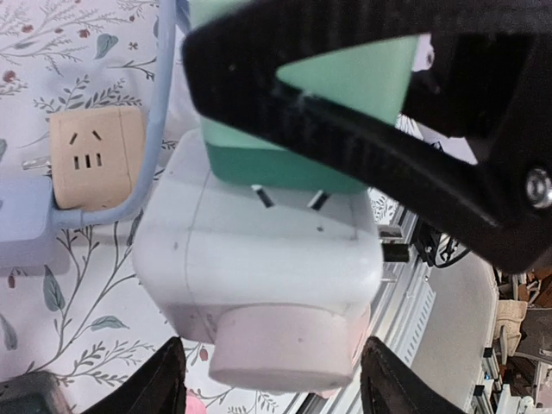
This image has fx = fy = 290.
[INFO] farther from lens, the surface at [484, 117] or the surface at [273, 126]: the surface at [484, 117]
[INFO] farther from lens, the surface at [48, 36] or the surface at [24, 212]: the surface at [48, 36]
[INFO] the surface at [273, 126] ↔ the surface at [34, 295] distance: 19.6 centimeters
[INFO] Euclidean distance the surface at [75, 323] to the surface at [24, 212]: 8.8 centimeters
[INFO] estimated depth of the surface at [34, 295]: 14.1 centimeters
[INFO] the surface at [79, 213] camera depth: 13.4 centimeters
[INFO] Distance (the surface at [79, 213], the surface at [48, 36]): 17.9 centimeters
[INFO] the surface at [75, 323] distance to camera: 15.3 centimeters
